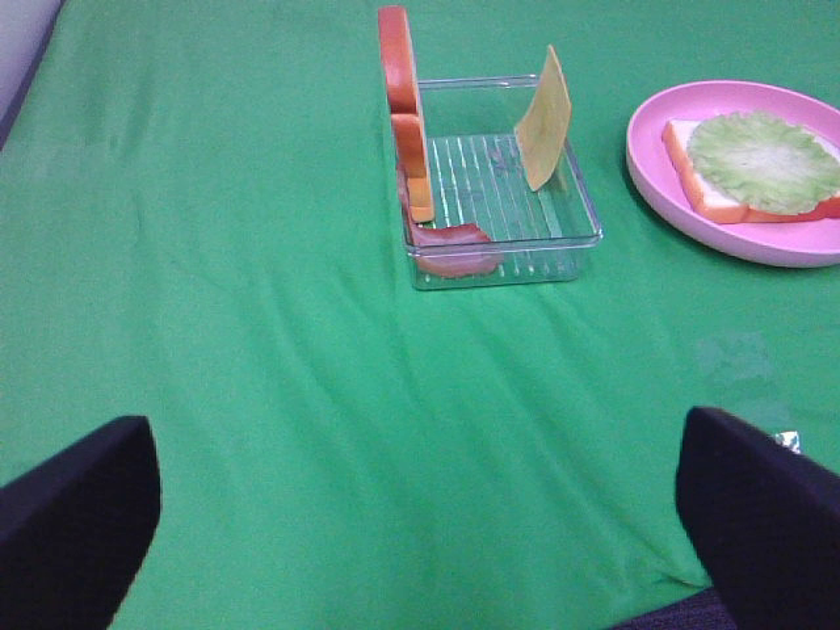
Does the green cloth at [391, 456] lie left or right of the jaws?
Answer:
left
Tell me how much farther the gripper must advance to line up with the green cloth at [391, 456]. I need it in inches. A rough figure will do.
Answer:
~9 in
